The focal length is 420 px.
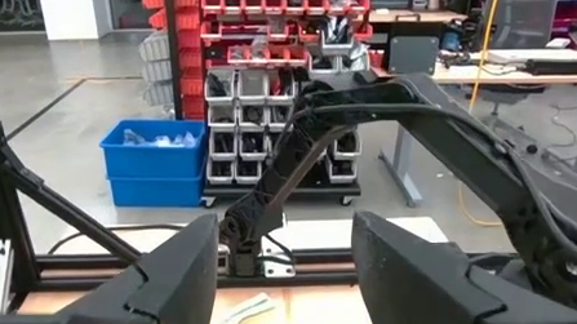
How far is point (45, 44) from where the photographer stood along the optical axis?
5838mm

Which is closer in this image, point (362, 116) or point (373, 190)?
point (362, 116)

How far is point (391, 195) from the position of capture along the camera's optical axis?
2.75 m

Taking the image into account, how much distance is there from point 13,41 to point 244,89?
5.32m

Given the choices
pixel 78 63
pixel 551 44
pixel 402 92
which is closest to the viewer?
pixel 402 92

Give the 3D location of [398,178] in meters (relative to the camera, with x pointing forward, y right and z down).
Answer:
(2.898, 0.727, 0.112)

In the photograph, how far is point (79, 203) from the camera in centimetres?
236.1

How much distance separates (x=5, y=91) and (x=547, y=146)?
523.3 centimetres

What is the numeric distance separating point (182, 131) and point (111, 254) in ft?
6.28

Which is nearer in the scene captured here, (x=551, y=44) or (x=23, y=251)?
(x=23, y=251)

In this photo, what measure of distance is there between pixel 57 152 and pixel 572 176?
3667 millimetres

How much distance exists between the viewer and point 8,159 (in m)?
0.55

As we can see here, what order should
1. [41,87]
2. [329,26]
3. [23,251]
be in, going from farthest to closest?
[41,87] → [329,26] → [23,251]

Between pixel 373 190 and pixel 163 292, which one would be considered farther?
pixel 373 190

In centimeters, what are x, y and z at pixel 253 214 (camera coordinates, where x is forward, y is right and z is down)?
(61.8, -5.3, 7.8)

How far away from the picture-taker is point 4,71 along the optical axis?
4.83 meters

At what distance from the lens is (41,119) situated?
3560mm

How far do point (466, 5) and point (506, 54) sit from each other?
258.5cm

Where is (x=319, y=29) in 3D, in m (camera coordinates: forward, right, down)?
(2.260, 0.161, -0.715)

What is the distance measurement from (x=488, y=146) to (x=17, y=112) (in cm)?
429.2

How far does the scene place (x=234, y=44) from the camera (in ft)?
7.86

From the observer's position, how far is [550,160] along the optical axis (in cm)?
331.7

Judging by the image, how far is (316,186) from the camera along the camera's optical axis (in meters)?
2.56
